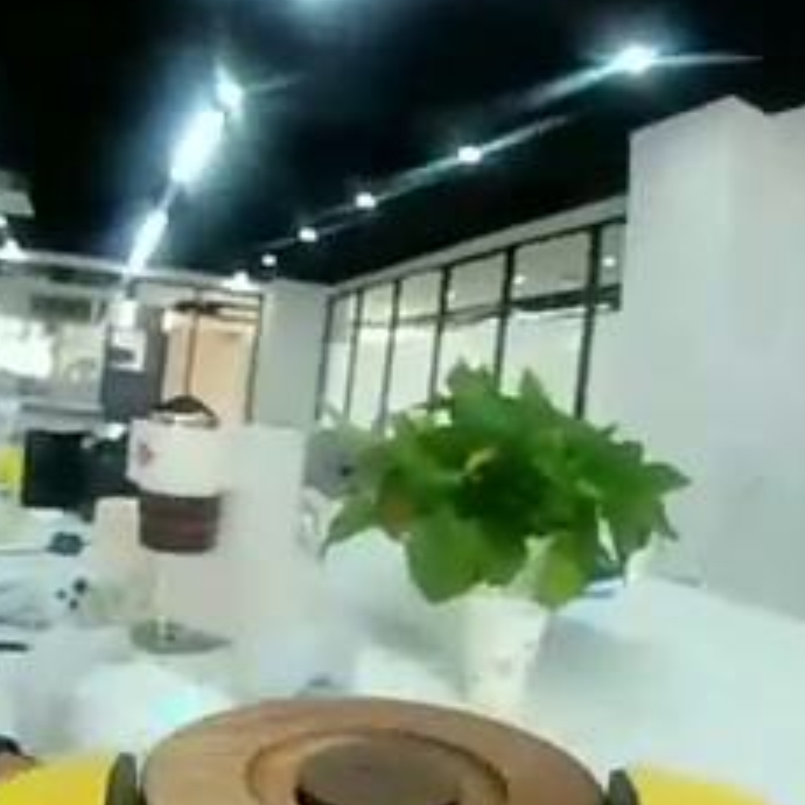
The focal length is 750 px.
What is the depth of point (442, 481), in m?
0.706
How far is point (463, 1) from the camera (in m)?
2.865
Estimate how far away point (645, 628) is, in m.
0.903
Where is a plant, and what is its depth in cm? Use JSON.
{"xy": [498, 488], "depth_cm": 70.0}
